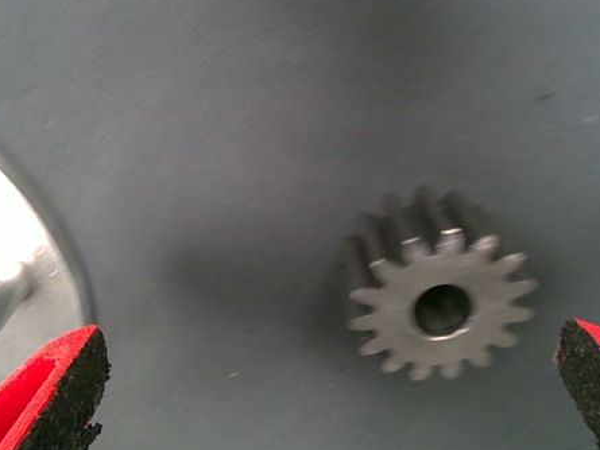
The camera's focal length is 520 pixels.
Which object lies further away from the lens, point (89, 161) or point (173, 364)? Reply in plain English.
Probably point (173, 364).

what is distance of point (410, 70) to the camera
(in mm) Reply in plain English.
I'd estimate 117 mm.

Which is nearer to us in this shot, point (306, 123) or point (446, 398)? Reply in plain English.
The closer one is point (306, 123).

Based on this photo, what's the distance between point (306, 123) and point (89, 161) in mm? Reply in plain English.
Close to 53 mm.

How far does point (81, 112) lie from the point of view of this shot in mm? Reply in plain English.
Point (81, 112) sits about 119 mm away.

Tell me how far into the scene point (372, 70) sits, measured from the camera. (in mm) Reply in plain English.
I'd estimate 116 mm.

